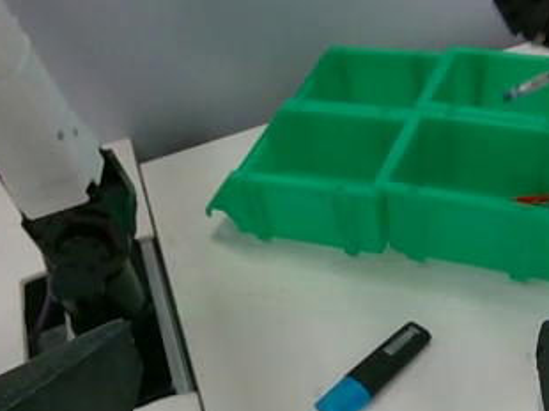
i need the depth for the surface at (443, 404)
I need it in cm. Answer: 47.9 centimeters
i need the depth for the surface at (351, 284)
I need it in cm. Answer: 59.2 centimeters
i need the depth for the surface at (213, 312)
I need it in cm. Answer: 60.2 centimeters
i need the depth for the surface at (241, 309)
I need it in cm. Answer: 59.8 centimeters
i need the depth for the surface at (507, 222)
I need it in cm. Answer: 52.8 centimeters
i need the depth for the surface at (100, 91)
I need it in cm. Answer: 80.3 centimeters
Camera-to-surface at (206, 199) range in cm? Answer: 73.5 centimeters
